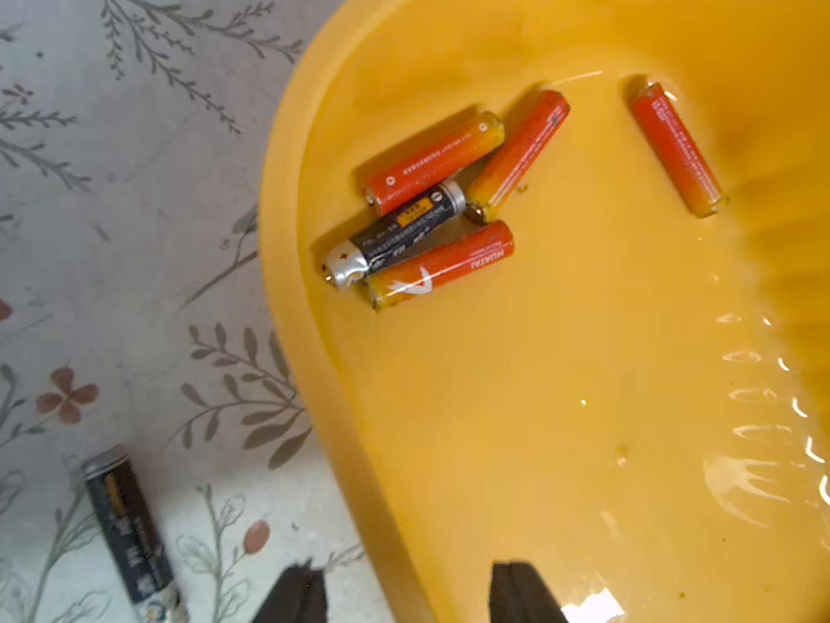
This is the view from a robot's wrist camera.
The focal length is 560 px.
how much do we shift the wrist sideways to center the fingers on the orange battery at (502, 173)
2 centimetres to the right to line up with the orange battery at (502, 173).
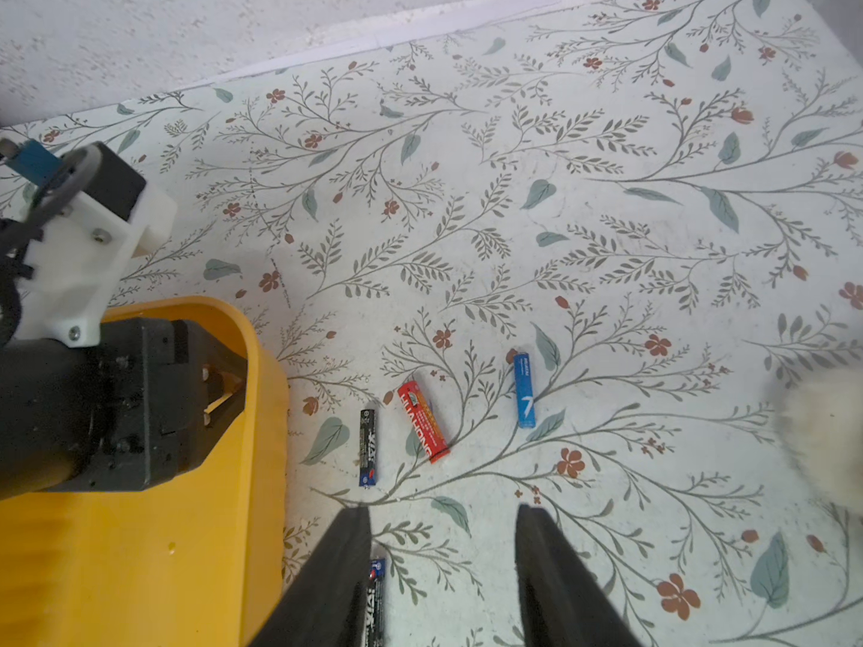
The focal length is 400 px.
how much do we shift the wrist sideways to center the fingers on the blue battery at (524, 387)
5 centimetres to the right to line up with the blue battery at (524, 387).
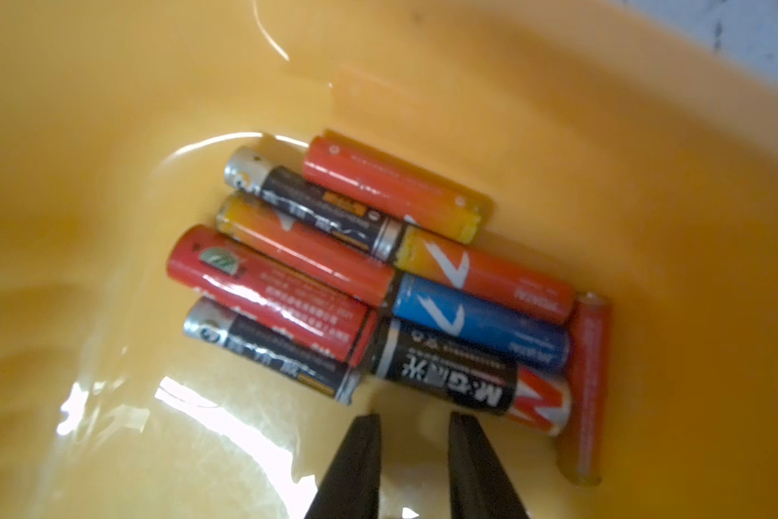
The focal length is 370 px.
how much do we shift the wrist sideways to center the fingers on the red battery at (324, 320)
2 centimetres to the left to line up with the red battery at (324, 320).
